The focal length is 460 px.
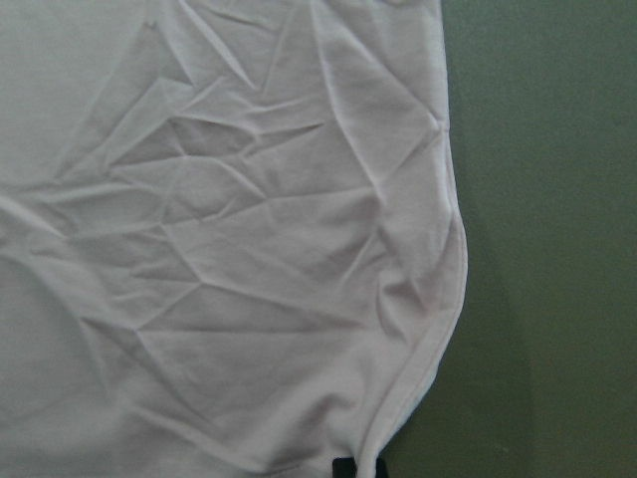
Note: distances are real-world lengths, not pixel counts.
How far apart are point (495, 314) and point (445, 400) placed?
0.036m

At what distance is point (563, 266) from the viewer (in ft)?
0.542

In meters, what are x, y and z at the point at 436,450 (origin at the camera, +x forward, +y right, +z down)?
(0.164, 0.042, 0.076)

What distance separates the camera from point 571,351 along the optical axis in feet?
0.534

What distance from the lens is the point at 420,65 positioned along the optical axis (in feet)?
0.572

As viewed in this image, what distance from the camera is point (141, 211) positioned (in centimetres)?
17.8

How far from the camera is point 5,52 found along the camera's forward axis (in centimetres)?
18.7

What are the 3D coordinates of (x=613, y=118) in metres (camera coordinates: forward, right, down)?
(0.167, 0.107, -0.044)

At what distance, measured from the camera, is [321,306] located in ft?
0.561

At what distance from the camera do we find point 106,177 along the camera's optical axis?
0.180 meters

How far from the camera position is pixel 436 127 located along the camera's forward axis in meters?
0.172

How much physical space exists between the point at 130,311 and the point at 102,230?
3.3 centimetres

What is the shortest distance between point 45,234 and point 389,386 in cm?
14.4

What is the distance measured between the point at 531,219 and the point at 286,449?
122mm

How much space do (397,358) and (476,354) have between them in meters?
0.029

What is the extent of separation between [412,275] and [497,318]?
0.034 m

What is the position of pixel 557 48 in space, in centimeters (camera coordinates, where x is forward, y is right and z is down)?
(17.1, 8.9, -7.0)

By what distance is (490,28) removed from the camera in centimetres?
17.3
